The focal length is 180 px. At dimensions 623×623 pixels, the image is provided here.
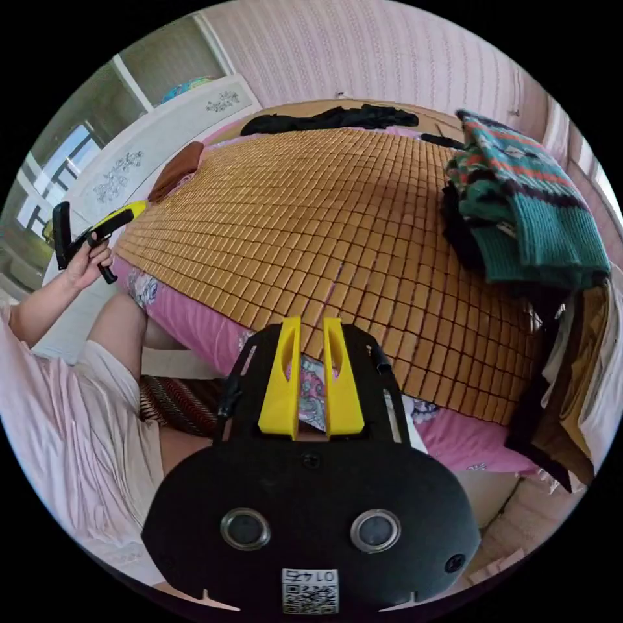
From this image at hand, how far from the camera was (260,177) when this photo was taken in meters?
0.379

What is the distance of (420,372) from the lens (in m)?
0.184

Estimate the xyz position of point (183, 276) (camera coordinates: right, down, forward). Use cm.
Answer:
(-26.1, -8.3, 31.0)

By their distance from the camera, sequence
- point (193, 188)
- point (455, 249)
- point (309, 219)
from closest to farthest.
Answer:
1. point (455, 249)
2. point (309, 219)
3. point (193, 188)

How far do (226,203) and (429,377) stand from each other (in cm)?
52.4

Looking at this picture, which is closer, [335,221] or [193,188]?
[335,221]

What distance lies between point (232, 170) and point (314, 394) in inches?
25.88

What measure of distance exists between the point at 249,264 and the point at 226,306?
3.08 inches

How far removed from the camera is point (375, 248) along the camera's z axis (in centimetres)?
24.4

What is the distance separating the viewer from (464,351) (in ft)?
0.581

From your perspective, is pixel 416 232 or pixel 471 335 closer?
pixel 471 335

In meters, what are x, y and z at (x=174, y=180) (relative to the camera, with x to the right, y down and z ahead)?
(-0.569, -0.566, 0.489)

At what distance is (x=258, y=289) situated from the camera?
0.263 metres

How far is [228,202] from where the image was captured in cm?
36.3

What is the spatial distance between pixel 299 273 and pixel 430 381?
0.222m

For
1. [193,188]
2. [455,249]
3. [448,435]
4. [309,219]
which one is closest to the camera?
[448,435]

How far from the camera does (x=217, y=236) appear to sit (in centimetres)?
32.4

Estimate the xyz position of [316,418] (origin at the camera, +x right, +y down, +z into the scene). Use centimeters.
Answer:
(0.5, 12.4, 20.5)

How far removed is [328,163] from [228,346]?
45.5 centimetres

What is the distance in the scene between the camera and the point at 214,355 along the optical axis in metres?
0.259

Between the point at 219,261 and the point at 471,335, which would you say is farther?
the point at 219,261

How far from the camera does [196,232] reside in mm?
348

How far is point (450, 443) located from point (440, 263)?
243mm
